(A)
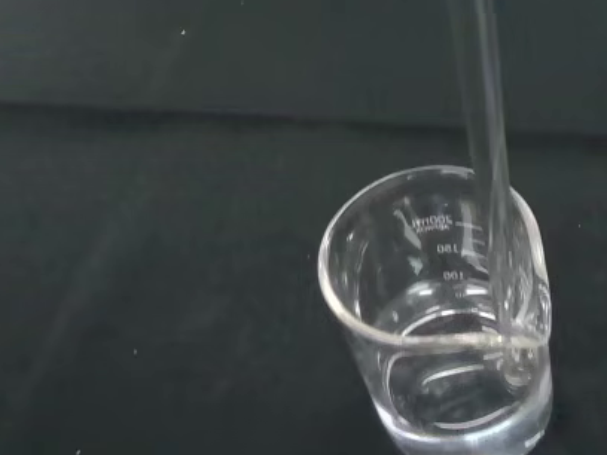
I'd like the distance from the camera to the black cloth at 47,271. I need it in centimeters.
44.0 cm or so.

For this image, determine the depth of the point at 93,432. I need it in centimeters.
The point at 93,432 sits about 38.0 cm away.

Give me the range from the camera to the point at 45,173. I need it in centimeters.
Maybe 48.4 cm.

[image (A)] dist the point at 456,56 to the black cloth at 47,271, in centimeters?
About 23.1 cm.

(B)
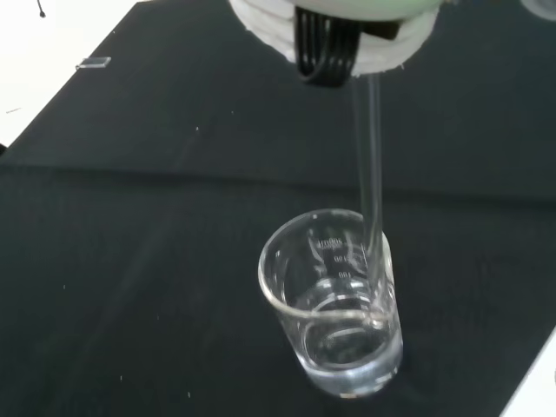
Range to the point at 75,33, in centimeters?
I'd say 257.2 cm.

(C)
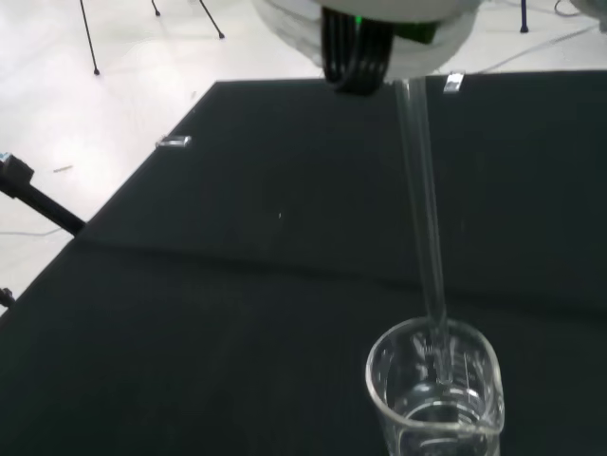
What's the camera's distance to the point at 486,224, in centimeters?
I'd estimate 50.5 cm.

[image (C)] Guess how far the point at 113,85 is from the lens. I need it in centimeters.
Roughly 283.6 cm from the viewpoint.

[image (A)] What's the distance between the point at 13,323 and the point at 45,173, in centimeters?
Roughly 9.4 cm.

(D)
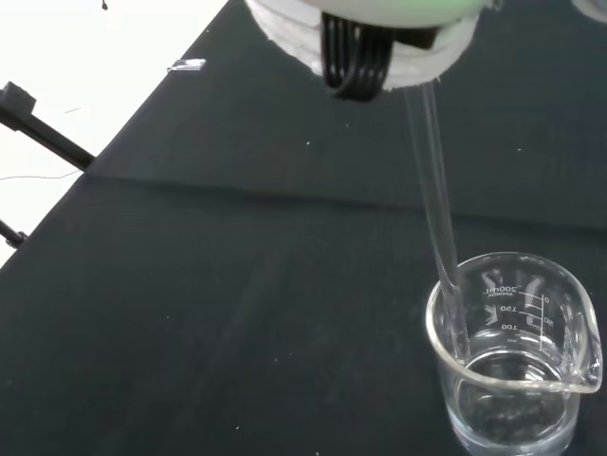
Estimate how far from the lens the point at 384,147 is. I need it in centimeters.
It's about 48.8 cm away.

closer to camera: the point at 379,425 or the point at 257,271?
It looks like the point at 379,425 is nearer.

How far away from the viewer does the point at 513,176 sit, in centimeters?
43.0 cm, roughly.

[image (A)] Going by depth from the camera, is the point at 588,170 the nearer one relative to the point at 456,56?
Yes

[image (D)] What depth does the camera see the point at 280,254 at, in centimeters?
I'd say 43.6 cm.

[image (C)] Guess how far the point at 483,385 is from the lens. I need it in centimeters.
It's 31.8 cm away.

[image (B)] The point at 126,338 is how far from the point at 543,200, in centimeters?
31.2 cm

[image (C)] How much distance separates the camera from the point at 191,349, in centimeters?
Its depth is about 47.4 cm.

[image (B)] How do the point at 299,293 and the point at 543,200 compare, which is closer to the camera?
The point at 299,293 is the nearer one.

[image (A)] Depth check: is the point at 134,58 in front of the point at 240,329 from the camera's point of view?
No

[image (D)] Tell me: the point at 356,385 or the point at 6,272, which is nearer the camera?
That would be the point at 356,385.

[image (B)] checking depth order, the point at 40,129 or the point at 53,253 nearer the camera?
The point at 53,253 is nearer the lens.

